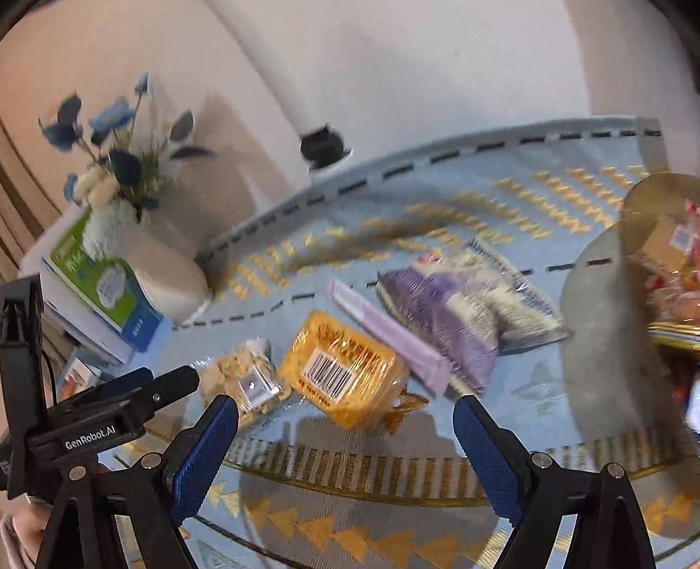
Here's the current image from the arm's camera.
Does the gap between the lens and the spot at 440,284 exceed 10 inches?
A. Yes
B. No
B
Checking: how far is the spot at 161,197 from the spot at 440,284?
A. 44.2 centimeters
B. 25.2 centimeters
A
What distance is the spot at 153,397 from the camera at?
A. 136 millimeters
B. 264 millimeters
A
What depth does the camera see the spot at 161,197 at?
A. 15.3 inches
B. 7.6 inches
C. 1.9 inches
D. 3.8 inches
A
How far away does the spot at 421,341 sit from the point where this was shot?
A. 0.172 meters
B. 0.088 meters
A
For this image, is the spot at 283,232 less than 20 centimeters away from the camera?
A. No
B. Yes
A
